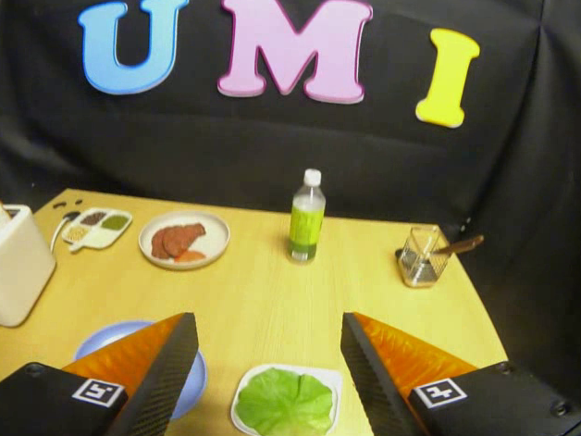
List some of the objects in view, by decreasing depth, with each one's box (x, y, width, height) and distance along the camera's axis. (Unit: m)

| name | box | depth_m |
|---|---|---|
| colorful letter sign | [416, 29, 64, 99] | 0.687 |
| white round plate | [138, 211, 92, 59] | 0.677 |
| brown meat slice | [163, 223, 42, 35] | 0.640 |
| green plastic bottle | [290, 168, 36, 94] | 0.543 |
| clear glass container | [398, 227, 54, 61] | 0.537 |
| blue plate | [73, 321, 134, 98] | 0.343 |

